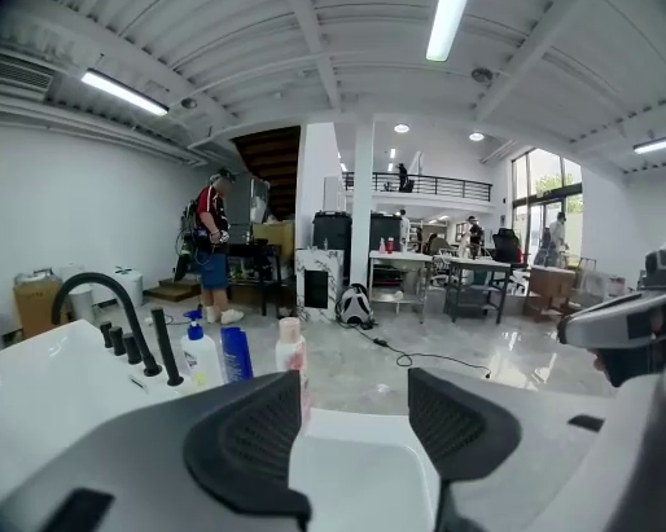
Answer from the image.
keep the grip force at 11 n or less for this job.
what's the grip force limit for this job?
11 n
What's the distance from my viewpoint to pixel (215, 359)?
0.36 m
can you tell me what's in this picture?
it's a wide view of a bright workshop-like room with a white basin and black faucet, some bottles, a gripper up front, and people and work tables in the background.
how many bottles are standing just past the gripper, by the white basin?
there are three bottles.
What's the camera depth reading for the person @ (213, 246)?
1.85 m
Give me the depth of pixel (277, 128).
2.94 m
